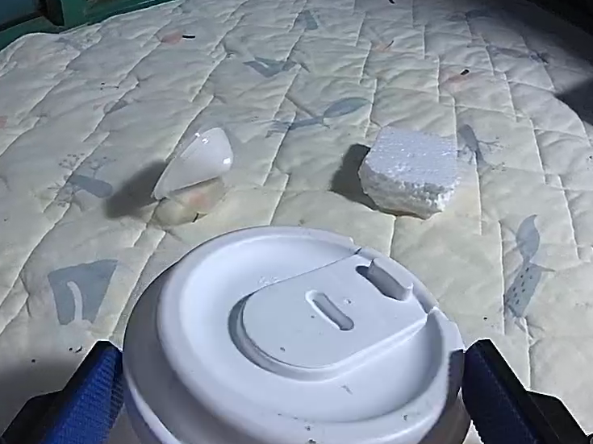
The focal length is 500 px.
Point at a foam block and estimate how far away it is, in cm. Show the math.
Position in the image: (410, 171)
Opposite edges: (361, 163), (456, 181)
Apparent size = √((456 − 361)² + (181 − 163)²) = 97 px
True size ≈ 6.5 cm
Distance = focal length × true size / apparent size = 500 × 6.5 / 97 = 33.5 cm
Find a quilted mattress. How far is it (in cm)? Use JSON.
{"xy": [6, 239], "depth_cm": 29.4}
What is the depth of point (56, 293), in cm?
27.0
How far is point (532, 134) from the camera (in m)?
0.410
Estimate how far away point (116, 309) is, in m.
0.268
